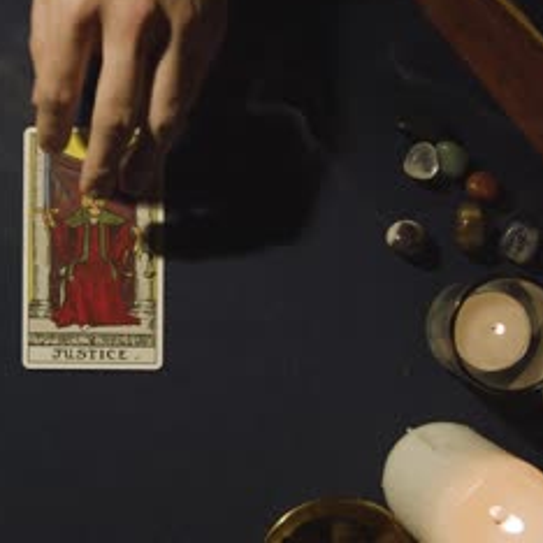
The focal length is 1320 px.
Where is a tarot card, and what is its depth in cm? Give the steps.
Position in the image: (87, 270)
Edges: (33, 128), (112, 370)
Apparent span = sqrt((112 - 33)**2 + (370 - 128)**2) = 255 px
Actual span ~ 12.3 cm
Distance from the camera = focal length * actual span / apparent span = 1320 * 12.3 / 255 = 63.7 cm
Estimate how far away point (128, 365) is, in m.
0.639
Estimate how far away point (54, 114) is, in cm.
57.7
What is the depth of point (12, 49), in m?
0.645
